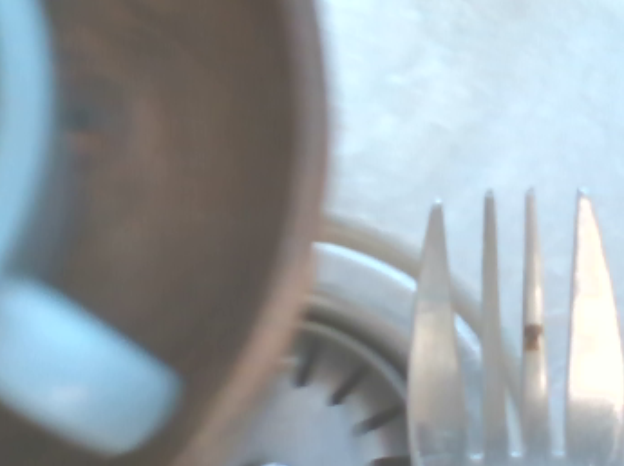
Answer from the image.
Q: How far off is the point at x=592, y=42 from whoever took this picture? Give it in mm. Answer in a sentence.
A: The camera sees the point at x=592, y=42 at a depth of 245 millimeters.
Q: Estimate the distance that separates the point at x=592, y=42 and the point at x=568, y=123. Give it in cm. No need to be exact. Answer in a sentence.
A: The point at x=568, y=123 lies at a distance from the point at x=592, y=42 of about 2 centimeters.
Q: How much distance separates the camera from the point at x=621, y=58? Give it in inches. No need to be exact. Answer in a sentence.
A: Seen from the camera, the point at x=621, y=58 lies at a depth of 10 inches.
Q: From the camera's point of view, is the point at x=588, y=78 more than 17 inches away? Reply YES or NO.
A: NO
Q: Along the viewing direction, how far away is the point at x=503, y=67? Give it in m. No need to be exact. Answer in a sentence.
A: In camera coordinates, the point at x=503, y=67 has a depth of 0.25 meters.
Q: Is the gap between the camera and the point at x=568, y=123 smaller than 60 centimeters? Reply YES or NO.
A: YES
